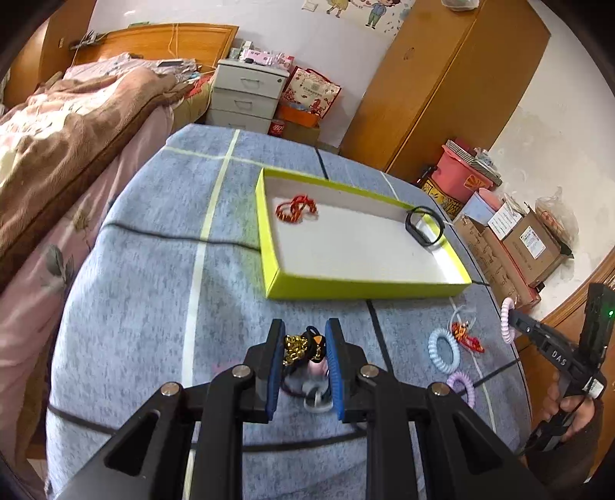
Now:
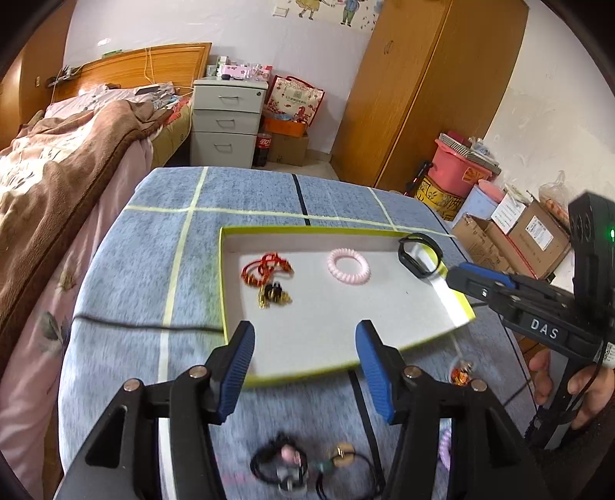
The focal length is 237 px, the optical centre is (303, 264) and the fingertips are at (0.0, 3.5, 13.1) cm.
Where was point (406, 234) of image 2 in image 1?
[413, 207]
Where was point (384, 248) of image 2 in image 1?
[393, 217]
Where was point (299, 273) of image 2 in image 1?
[323, 218]
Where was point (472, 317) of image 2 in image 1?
[467, 282]
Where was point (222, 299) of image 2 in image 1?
[259, 224]
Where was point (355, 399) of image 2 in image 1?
[373, 325]
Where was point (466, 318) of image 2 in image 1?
[462, 281]
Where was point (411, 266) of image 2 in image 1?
[415, 234]
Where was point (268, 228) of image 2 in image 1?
[300, 177]
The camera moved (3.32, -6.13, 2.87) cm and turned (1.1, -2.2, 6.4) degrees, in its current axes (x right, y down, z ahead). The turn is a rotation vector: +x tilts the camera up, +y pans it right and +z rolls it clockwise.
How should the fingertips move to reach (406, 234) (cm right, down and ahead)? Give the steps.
Same point in image 1: (413, 207)
Lens distortion: too large to triangulate
Depth ≈ 31.1 cm
Right of the camera ≈ 14.5 cm
Down from the camera ≈ -4.3 cm
From the fingertips = (right, down, depth) - fingertips = (14.5, -4.3, 31.1) - (0.0, 3.5, 13.1) = (14.5, -7.8, 18.0) cm
Between the fingers? no
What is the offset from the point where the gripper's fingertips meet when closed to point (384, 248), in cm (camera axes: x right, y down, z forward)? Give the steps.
Same point in image 1: (393, 217)
Lens distortion: too large to triangulate
Depth ≈ 31.3 cm
Right of the camera ≈ 11.1 cm
Down from the camera ≈ -2.3 cm
From the fingertips = (right, down, depth) - fingertips = (11.1, -2.3, 31.3) - (0.0, 3.5, 13.1) = (11.1, -5.8, 18.2) cm
Between the fingers? no
